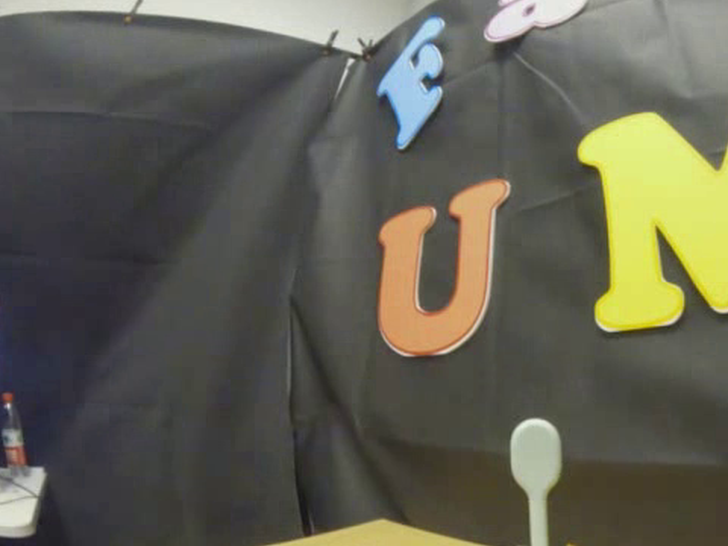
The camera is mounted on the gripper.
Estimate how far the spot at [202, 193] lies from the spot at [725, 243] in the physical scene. 123.5 centimetres.
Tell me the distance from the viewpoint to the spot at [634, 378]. 45.8 centimetres.
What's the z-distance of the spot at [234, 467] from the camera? 105.6 centimetres.
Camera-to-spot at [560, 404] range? 53.7 centimetres.
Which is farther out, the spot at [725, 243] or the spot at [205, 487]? The spot at [205, 487].
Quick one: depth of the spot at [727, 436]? 34.6 centimetres.
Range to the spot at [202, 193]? 129.5 centimetres.
